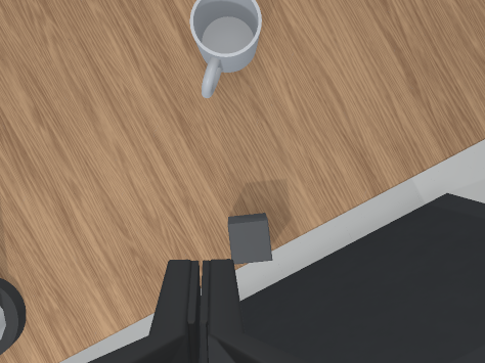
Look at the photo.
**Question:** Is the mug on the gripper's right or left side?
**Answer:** Right

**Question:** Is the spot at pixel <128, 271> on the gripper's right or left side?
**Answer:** Left

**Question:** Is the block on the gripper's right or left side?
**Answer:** Right

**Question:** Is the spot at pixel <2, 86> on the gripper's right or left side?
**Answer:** Left

